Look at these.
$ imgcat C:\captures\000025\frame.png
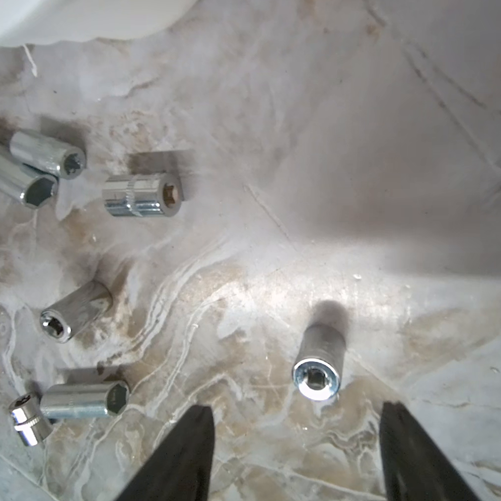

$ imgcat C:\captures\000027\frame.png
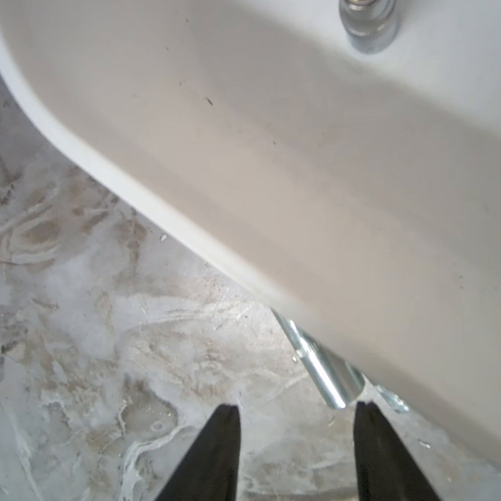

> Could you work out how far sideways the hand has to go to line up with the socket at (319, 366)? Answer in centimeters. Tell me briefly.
Approximately 0.7 cm right.
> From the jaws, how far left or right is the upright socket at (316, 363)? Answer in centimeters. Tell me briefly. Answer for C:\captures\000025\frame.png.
Estimate: 0.6 cm right.
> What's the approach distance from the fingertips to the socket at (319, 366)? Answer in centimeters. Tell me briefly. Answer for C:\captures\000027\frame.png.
2.6 cm.
